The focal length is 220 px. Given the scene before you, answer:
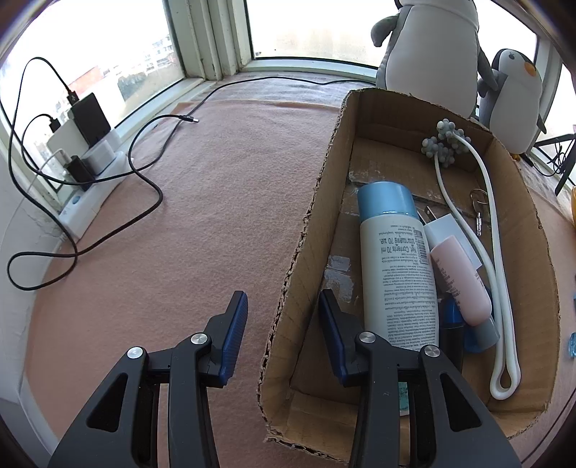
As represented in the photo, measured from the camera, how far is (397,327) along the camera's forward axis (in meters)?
0.092

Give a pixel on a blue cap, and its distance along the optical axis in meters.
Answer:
(387, 200), 0.128 meters

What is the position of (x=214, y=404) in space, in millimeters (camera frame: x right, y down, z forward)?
(-42, 100, 103)

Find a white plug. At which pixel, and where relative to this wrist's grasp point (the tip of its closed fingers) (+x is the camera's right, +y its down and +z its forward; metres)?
(446,230), offset (0.113, -0.041, -0.007)

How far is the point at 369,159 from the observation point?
0.191 meters

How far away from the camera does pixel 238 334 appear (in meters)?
0.098

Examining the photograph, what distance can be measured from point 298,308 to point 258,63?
0.513 m

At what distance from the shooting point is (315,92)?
30.2cm

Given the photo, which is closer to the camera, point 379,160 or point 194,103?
point 379,160

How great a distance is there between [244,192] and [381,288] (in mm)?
135

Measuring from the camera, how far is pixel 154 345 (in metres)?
0.123

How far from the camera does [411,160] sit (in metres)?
0.191

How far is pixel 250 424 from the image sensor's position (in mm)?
96

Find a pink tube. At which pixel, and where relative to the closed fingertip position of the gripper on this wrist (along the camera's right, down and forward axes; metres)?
[459,277], offset (0.095, -0.015, -0.040)

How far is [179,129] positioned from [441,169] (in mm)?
339

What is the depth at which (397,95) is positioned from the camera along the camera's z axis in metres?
0.163

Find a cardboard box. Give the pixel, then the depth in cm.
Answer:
(313, 230), 9.9 cm

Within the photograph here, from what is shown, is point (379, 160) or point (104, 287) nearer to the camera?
point (104, 287)

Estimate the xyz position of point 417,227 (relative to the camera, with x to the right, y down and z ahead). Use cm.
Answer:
(8.1, -0.8, 11.7)

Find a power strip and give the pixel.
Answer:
(90,194)

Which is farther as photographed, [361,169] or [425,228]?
[361,169]

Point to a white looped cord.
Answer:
(493, 234)

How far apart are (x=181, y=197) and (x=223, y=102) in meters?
0.210
